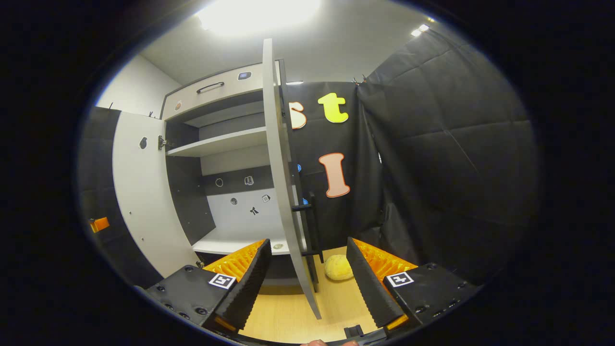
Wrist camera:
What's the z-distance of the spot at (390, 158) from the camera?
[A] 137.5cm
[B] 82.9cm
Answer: B
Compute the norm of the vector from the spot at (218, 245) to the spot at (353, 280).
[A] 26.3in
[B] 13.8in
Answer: A
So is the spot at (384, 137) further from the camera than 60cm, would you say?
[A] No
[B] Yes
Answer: B
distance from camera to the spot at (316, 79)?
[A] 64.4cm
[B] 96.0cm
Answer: B
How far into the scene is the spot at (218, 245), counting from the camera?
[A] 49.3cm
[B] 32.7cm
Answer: A
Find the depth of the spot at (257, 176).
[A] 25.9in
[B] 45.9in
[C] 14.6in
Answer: A
